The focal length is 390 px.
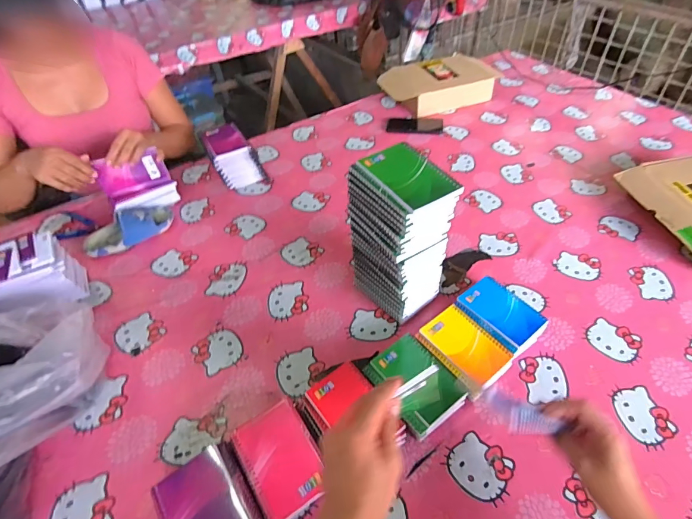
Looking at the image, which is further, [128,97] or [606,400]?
[128,97]

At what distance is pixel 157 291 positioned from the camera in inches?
31.95

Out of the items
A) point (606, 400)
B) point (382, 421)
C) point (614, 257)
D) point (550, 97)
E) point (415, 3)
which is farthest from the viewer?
point (415, 3)

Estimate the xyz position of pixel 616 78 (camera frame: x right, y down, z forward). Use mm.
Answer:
(927, -622, 1241)

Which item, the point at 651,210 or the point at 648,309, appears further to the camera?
the point at 651,210

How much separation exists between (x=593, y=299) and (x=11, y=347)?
3.191ft

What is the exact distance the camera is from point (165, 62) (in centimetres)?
188.6

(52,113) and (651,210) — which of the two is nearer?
(651,210)

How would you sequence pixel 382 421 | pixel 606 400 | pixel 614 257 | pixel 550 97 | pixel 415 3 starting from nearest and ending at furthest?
pixel 382 421 → pixel 606 400 → pixel 614 257 → pixel 550 97 → pixel 415 3

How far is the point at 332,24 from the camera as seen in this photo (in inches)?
84.80

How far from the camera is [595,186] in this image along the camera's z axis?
88.2cm

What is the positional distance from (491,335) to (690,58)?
3.791ft

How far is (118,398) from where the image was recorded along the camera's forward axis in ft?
2.154

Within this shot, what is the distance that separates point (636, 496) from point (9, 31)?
51.60 inches

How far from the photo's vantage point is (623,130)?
1061mm

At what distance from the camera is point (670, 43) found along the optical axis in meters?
1.084

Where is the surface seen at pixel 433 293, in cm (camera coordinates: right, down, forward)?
(16.1, 6.2, 69.4)

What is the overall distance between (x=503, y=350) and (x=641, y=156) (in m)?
0.797

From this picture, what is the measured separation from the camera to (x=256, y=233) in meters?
0.894

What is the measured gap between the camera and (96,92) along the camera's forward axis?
1032 mm

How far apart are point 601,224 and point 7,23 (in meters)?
1.314

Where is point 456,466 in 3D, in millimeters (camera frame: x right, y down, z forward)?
(152, 284, 520)

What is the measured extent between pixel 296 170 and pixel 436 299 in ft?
1.822
